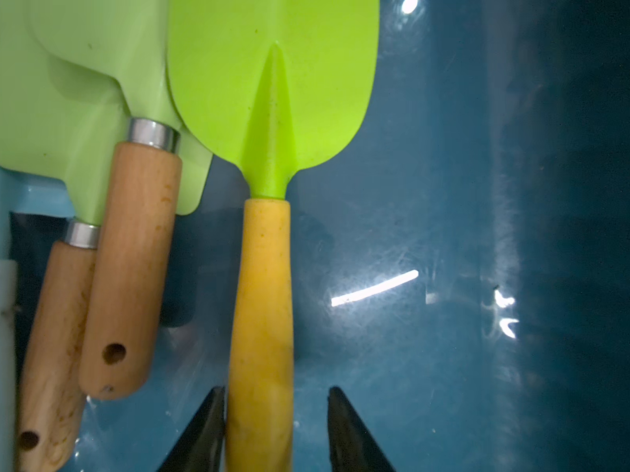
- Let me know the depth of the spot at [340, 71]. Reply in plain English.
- The range from the camera to the spot at [340, 71] is 3.4 inches.
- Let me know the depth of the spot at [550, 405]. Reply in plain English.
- The range from the camera to the spot at [550, 405] is 5.1 inches.
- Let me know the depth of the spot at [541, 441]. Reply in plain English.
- The range from the camera to the spot at [541, 441] is 5.3 inches.
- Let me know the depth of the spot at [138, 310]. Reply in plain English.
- The range from the camera to the spot at [138, 310] is 3.2 inches.
